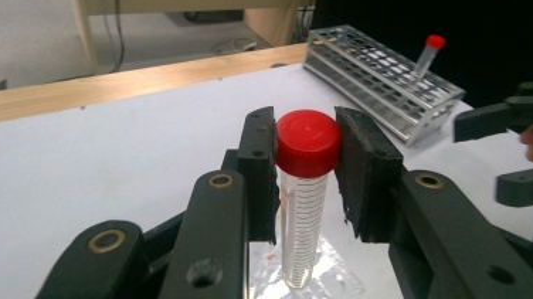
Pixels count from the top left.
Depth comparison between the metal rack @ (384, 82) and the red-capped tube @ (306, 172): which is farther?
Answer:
The metal rack.
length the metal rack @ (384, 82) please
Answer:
24.8 centimetres.
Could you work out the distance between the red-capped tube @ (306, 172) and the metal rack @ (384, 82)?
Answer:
42.6 centimetres.
